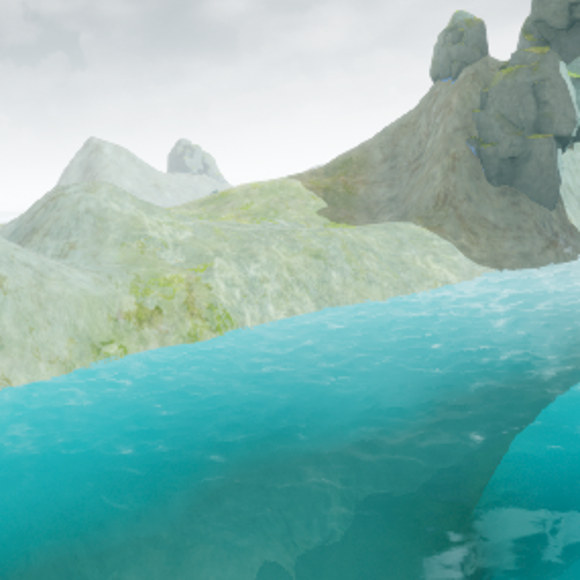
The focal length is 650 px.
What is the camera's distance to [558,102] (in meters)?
46.4

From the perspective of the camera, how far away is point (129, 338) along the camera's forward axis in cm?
3035

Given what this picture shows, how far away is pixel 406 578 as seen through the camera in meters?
26.0

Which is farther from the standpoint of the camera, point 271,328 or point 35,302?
point 271,328

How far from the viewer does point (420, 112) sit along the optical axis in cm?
5578

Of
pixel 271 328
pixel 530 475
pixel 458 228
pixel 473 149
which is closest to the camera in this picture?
pixel 530 475

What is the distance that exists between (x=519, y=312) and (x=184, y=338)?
2031cm

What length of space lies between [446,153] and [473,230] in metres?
6.91

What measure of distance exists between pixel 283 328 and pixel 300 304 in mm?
2072

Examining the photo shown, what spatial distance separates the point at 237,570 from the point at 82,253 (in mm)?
19683

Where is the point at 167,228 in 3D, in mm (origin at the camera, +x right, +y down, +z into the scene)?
(-7230, -3672, 37519)

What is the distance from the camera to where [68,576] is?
21.7 m

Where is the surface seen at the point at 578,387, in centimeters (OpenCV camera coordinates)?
(1033, 340, 2464)

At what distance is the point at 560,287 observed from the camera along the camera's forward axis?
139ft

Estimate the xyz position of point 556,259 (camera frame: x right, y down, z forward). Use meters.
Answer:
(16.98, -2.15, 43.08)

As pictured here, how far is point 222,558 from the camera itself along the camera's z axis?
22.7 m

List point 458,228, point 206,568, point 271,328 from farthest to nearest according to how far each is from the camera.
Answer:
point 458,228 → point 271,328 → point 206,568

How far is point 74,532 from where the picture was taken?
73.6ft

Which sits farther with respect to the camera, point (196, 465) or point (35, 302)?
point (35, 302)

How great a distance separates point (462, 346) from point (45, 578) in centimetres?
2278

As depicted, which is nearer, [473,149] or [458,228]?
[458,228]

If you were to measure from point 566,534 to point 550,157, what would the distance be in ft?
112

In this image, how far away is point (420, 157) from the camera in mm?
52039
